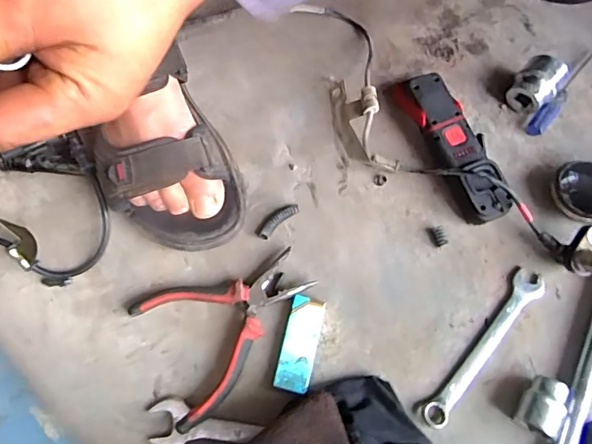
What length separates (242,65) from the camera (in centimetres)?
49.5

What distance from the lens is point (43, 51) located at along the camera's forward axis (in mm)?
176

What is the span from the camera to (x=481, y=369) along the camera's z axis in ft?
1.275

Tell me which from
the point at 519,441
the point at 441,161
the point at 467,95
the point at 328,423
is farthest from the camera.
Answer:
the point at 467,95

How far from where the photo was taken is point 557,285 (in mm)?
411

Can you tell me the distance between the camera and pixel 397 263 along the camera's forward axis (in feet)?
1.371

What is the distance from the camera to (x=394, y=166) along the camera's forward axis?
43.1 centimetres

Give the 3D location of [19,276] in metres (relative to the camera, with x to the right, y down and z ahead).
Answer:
(-0.241, 0.047, 0.404)

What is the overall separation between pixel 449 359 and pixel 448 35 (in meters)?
0.326

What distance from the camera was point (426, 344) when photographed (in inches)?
15.61

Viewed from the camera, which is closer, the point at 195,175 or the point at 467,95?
the point at 195,175

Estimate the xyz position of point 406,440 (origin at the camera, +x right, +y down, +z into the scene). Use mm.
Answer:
(77, 153, 341)

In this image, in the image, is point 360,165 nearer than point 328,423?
No

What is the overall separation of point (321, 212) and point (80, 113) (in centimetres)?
27.3

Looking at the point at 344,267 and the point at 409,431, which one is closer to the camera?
the point at 409,431

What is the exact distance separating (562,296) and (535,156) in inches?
5.15

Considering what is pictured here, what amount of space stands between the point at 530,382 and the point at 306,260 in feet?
0.655

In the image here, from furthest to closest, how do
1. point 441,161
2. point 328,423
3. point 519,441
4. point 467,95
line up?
1. point 467,95
2. point 441,161
3. point 519,441
4. point 328,423

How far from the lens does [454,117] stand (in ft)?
1.401

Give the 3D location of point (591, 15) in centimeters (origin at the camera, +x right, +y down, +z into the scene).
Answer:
(30.5, -21.4, 49.8)

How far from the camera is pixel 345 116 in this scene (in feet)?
1.497

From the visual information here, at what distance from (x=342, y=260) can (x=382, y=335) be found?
6.9cm

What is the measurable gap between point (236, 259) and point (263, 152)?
10.9cm
